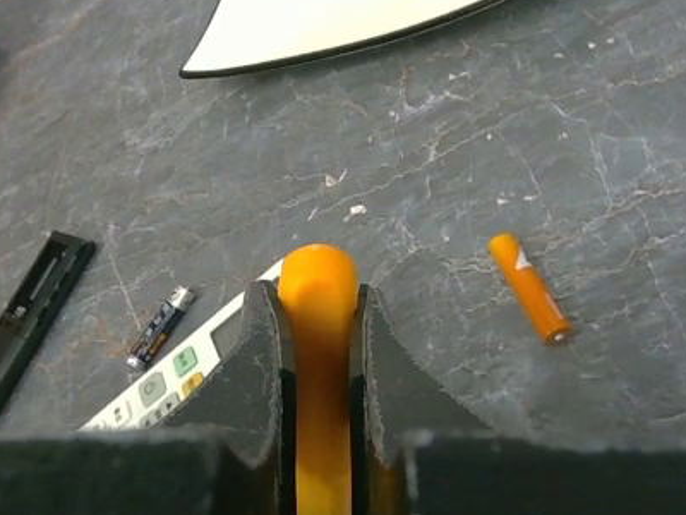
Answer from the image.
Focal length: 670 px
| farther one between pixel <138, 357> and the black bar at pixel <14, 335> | The black bar at pixel <14, 335> |
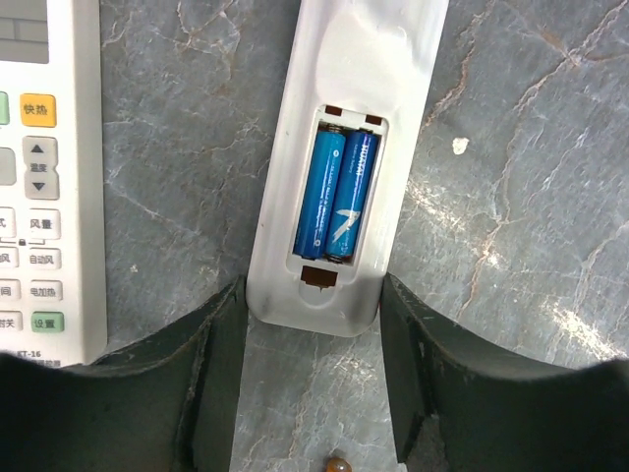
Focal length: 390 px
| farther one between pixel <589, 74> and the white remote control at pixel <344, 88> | Pixel <589, 74> |
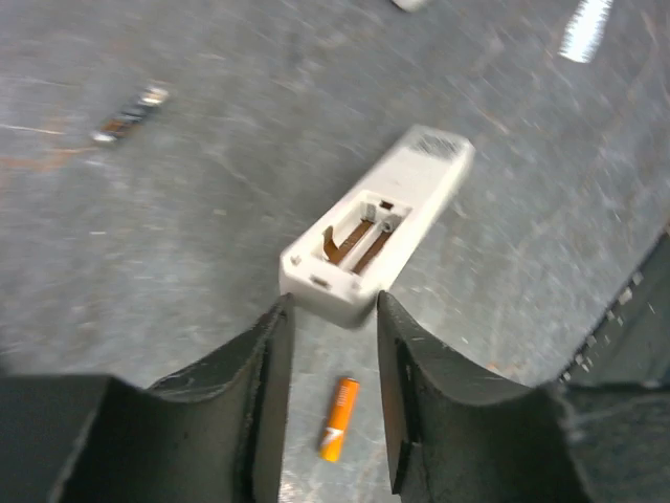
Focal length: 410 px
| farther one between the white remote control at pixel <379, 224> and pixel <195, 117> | Pixel <195, 117> |
